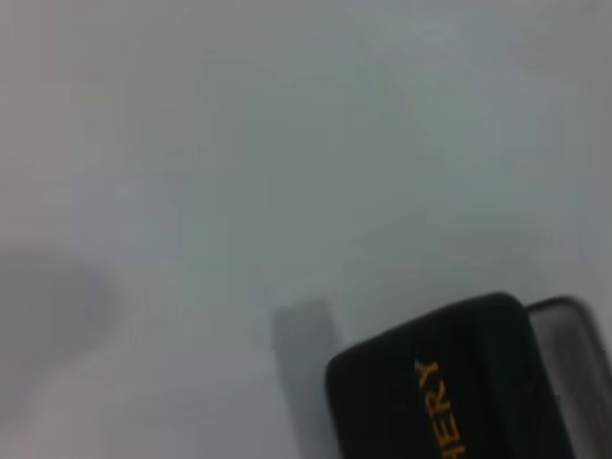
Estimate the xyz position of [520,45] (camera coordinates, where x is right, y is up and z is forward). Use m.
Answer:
(0.072, 0.062, 0.283)

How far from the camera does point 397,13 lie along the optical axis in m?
0.28

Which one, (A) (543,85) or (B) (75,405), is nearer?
(B) (75,405)

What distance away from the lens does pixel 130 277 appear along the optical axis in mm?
242

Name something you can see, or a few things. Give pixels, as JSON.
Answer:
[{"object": "case", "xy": [477, 449]}]

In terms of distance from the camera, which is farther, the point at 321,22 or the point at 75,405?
the point at 321,22

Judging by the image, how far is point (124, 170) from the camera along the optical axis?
0.25 metres

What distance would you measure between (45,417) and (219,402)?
4.6 centimetres

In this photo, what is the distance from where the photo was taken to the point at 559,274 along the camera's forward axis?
26.1 centimetres

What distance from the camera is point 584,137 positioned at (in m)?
0.28

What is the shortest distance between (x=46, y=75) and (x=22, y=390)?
0.302 feet

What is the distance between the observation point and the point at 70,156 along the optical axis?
24.9 cm

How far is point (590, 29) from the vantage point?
289 millimetres

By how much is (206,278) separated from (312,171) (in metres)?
0.05

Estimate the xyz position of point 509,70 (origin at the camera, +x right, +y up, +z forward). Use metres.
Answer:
(0.067, 0.053, 0.280)

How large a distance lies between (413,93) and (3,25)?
126mm

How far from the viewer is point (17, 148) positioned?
24.8cm
